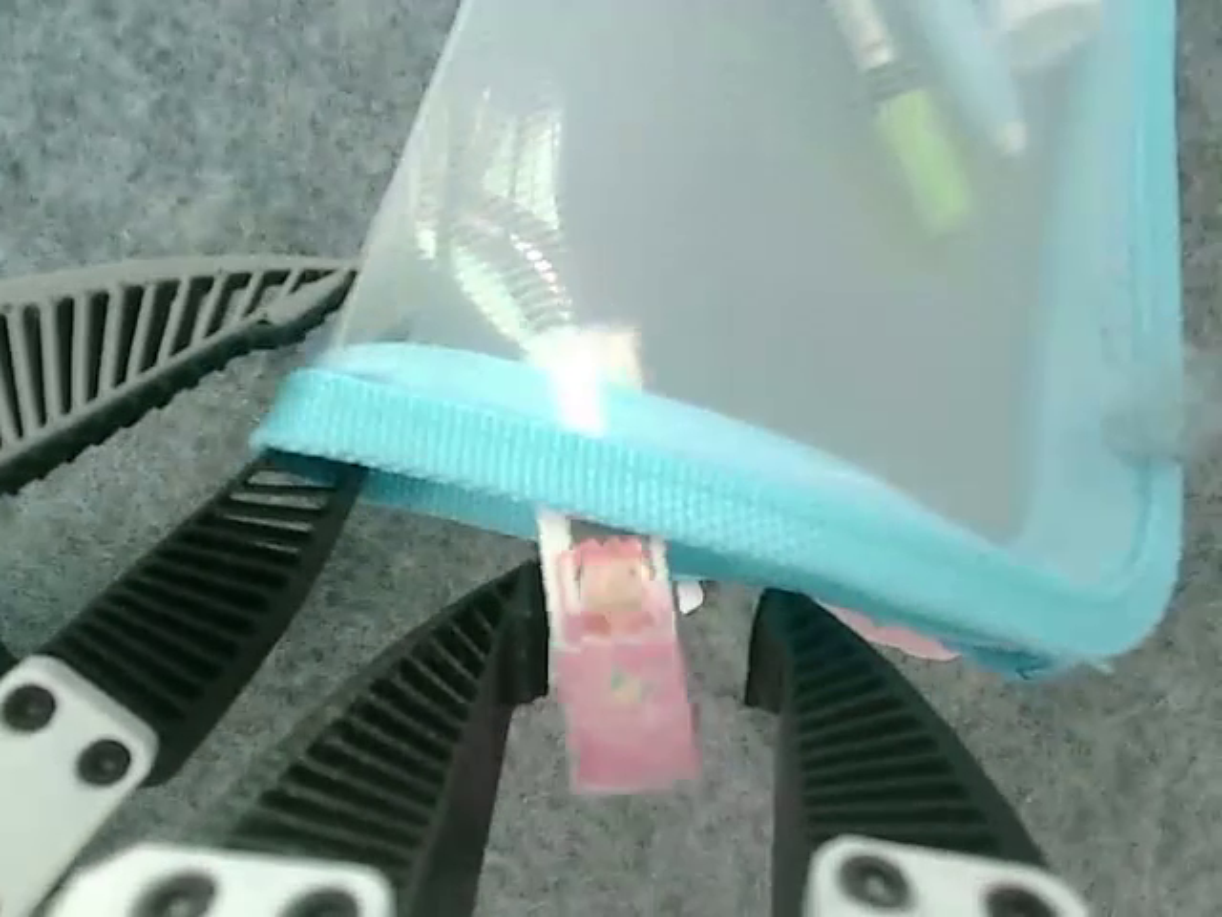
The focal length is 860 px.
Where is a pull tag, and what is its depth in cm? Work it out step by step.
Position in the image: (617, 654)
Opposite edges: (595, 525), (637, 791)
Size in pixels = sqrt((637 - 595)^2 + (791 - 525)^2) = 269 px
Actual size: about 3.6 cm
Depth = focal length * actual size / size in pixels = 860 * 3.6 / 269 = 11.5 cm
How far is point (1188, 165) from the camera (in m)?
0.22
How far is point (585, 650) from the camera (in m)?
0.11
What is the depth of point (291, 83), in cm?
20.5
